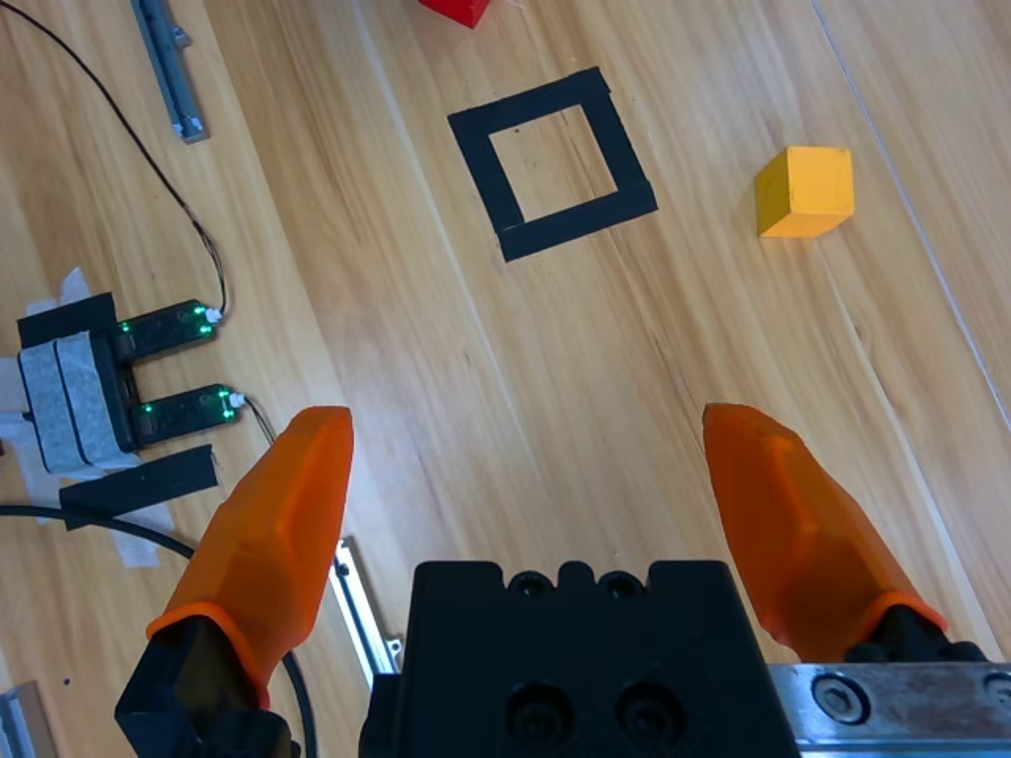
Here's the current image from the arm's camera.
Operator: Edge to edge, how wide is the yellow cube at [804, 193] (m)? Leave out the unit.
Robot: 0.06
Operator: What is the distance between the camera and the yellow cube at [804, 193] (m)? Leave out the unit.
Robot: 0.35
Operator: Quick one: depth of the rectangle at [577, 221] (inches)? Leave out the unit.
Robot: 15
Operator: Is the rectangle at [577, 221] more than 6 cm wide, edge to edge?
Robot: yep
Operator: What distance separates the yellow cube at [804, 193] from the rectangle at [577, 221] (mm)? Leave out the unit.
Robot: 131
